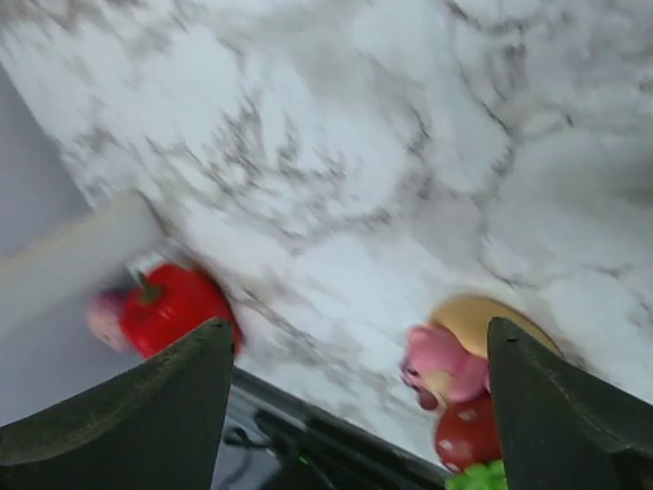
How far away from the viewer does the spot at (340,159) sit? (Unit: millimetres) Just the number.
249

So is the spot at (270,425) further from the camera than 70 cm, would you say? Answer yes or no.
no

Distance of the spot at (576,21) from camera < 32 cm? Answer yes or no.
yes

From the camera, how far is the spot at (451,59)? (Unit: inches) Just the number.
7

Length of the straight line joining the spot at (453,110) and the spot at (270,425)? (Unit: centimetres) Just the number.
42

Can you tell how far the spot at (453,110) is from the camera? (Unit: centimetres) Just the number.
19

